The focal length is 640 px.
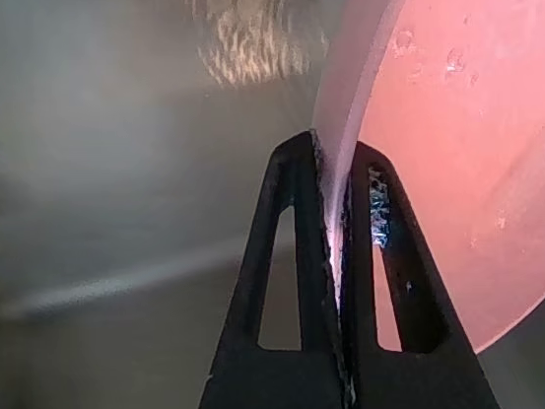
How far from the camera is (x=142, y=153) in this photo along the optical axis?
1.280 ft

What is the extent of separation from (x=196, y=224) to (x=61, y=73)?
129 mm

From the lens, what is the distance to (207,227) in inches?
16.71

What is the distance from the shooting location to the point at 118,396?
36.2 cm

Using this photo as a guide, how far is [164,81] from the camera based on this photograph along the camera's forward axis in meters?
0.376

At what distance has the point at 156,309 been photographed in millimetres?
407

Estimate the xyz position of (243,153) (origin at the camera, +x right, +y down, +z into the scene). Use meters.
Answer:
(-0.018, -0.033, 0.412)

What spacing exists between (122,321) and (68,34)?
176mm

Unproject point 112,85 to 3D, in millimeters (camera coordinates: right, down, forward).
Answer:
(-92, -69, 368)

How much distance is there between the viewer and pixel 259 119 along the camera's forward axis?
0.406 meters

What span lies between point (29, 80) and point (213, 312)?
0.584 ft

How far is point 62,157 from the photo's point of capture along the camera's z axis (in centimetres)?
37.5

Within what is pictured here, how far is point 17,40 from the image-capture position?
0.341 metres
